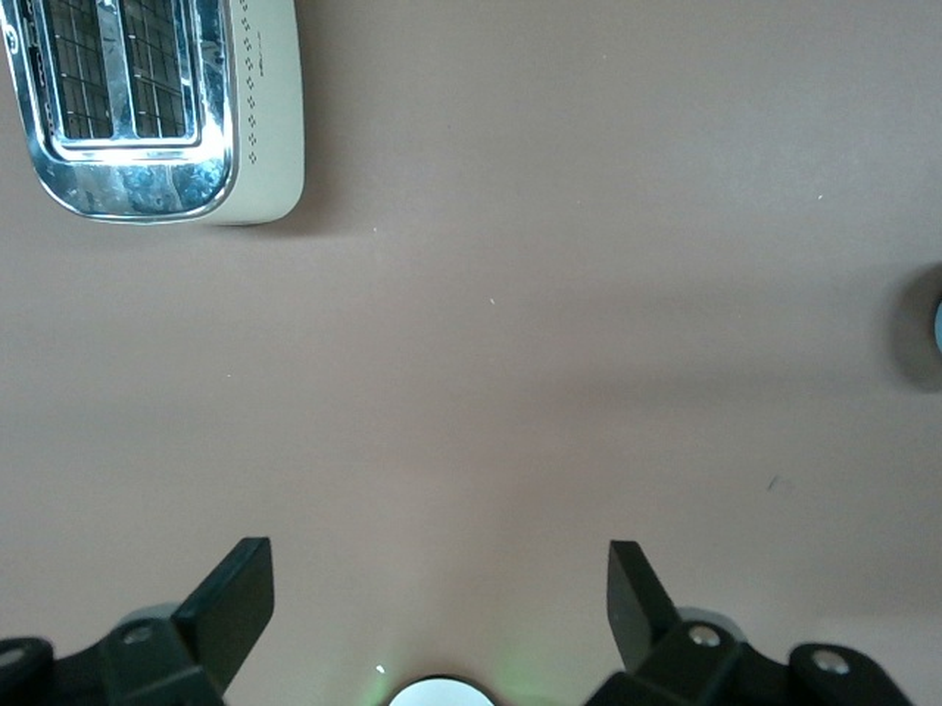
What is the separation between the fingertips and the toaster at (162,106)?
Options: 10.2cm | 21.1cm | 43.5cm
43.5cm
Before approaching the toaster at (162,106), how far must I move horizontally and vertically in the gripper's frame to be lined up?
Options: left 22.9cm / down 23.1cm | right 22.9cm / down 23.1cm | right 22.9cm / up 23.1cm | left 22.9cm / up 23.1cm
left 22.9cm / up 23.1cm
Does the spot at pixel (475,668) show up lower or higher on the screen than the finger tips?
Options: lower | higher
lower
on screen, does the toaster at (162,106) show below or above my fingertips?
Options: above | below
above
